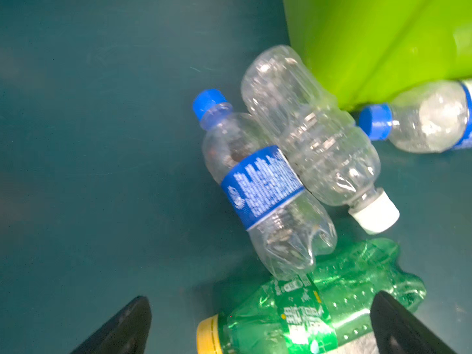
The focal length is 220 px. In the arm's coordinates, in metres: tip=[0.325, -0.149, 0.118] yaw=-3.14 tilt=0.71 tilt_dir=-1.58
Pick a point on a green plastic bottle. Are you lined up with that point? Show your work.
Green plastic bottle: at (307, 314)
Where the gripper would land if lowered straight down: (254, 266)
Gap right in the image ≈ 0.032 m
Gap up in the image ≈ -0.019 m
Image right, in the arm's axes = (cos(yaw), sin(yaw)) = (cos(-3.14), sin(-3.14)) = (-1.000, -0.002)
Image up, in the arm's axes = (-sin(yaw), cos(yaw)) = (0.002, -1.000)
Move = gap right * image right + gap up * image up = 0.032 * (-1.000, -0.002) + (-0.019) * (0.002, -1.000) = (-0.032, 0.019) m
Target = tip + move = (0.325, -0.149) + (-0.032, 0.019) = (0.293, -0.130) m
Distance to move = sqrt((-0.032)^2 + 0.019^2) = 0.037 m
Lined up (within 0.02 m)? 0.037 >= 0.02, so no
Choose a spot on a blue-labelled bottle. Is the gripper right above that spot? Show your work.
Blue-labelled bottle: at (285, 219)
Where the gripper would land if lowered straight down: (254, 266)
Gap right in the image ≈ 0.021 m
Gap up in the image ≈ 0.036 m
Image right, in the arm's axes = (cos(yaw), sin(yaw)) = (cos(-3.14), sin(-3.14)) = (-1.000, -0.002)
Image up, in the arm's axes = (-sin(yaw), cos(yaw)) = (0.002, -1.000)
Move = gap right * image right + gap up * image up = 0.021 * (-1.000, -0.002) + 0.036 * (0.002, -1.000) = (-0.021, -0.036) m
Target = tip + move = (0.325, -0.149) + (-0.021, -0.036) = (0.304, -0.185) m
Distance to move = sqrt((-0.021)^2 + (-0.036)^2) = 0.042 m
Lined up (within 0.02 m)? 0.042 >= 0.02, so no
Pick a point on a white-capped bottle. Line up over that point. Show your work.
White-capped bottle: at (326, 147)
Where the gripper would land if lowered straight down: (254, 266)
Gap right in the image ≈ 0.054 m
Gap up in the image ≈ 0.085 m
Image right, in the arm's axes = (cos(yaw), sin(yaw)) = (cos(-3.14), sin(-3.14)) = (-1.000, -0.002)
Image up, in the arm's axes = (-sin(yaw), cos(yaw)) = (0.002, -1.000)
Move = gap right * image right + gap up * image up = 0.054 * (-1.000, -0.002) + 0.085 * (0.002, -1.000) = (-0.054, -0.085) m
Target = tip + move = (0.325, -0.149) + (-0.054, -0.085) = (0.271, -0.234) m
Distance to move = sqrt((-0.054)^2 + (-0.085)^2) = 0.101 m
Lined up before moving (within 0.02 m)? 0.101 >= 0.02, so no
